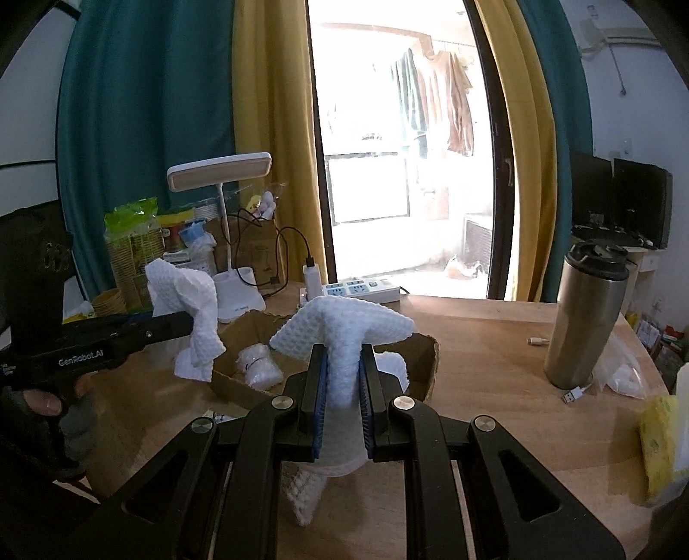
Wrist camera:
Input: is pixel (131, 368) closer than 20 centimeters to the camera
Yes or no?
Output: no
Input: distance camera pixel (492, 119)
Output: The scene depth at pixel (492, 119) is 84.8 centimeters.
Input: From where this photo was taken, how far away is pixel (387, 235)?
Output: The picture puts pixel (387, 235) at a depth of 177.6 centimeters.
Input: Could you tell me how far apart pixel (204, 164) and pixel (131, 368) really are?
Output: The distance from pixel (204, 164) to pixel (131, 368) is 36.4 centimeters.
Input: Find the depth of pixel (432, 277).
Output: In this image, the depth of pixel (432, 277) is roughly 181.3 centimeters.
